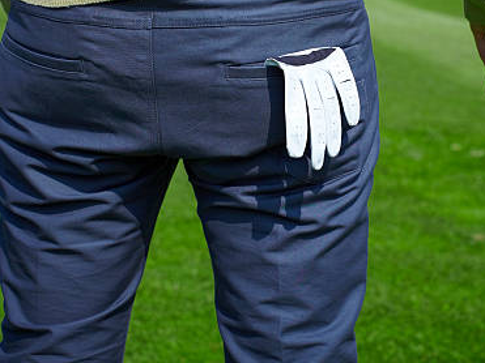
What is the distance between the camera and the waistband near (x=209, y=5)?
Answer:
1.23m
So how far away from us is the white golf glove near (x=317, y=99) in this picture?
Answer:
1.26m
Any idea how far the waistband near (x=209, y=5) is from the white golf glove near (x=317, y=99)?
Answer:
0.14m
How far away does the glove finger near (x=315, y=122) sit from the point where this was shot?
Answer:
1.26m
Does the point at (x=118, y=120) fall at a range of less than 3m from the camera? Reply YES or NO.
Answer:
YES
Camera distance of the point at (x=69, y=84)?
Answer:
1.27m
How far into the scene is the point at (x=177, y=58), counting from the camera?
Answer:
1.23m
